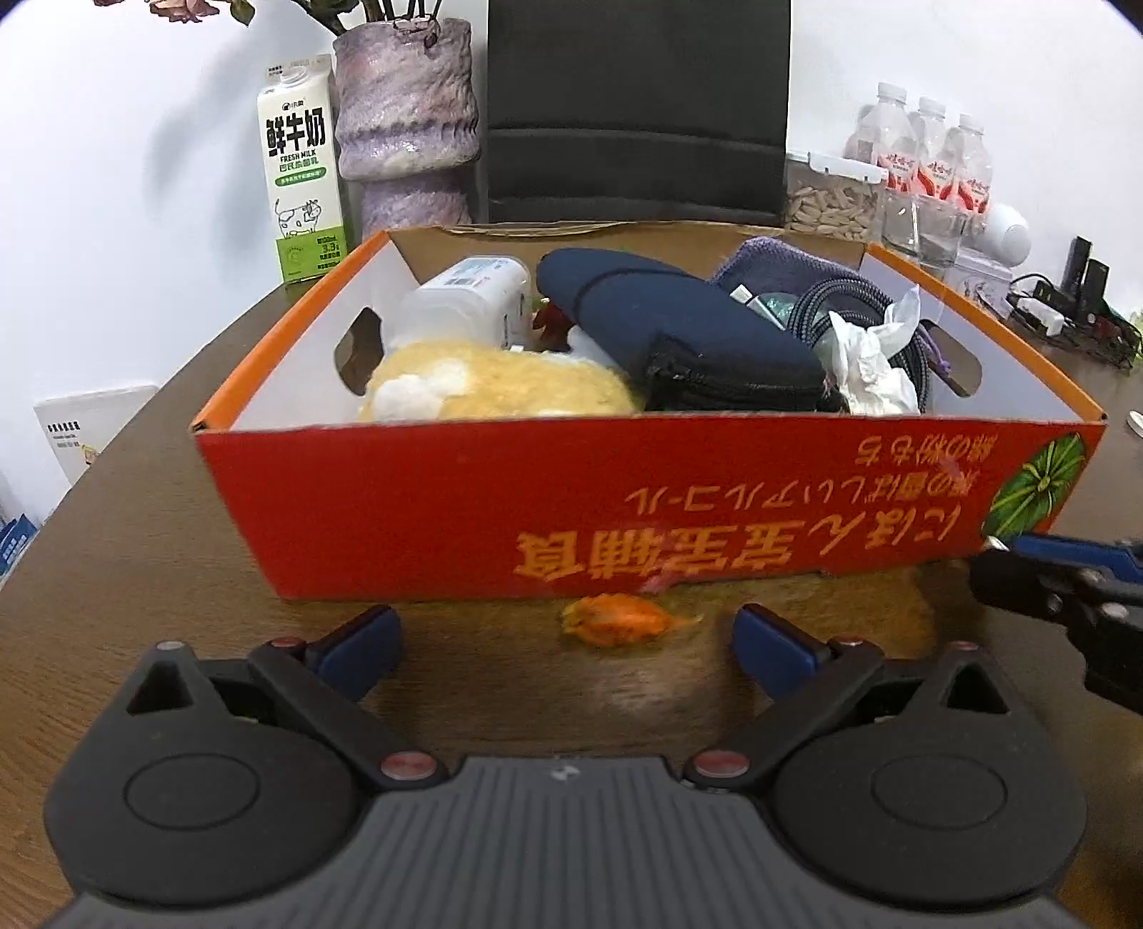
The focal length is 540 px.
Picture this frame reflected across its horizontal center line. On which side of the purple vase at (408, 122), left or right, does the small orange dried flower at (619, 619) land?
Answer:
right
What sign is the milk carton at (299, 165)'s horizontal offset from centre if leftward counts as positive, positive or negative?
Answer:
positive
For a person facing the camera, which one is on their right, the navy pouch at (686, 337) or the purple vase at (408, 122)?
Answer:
the purple vase
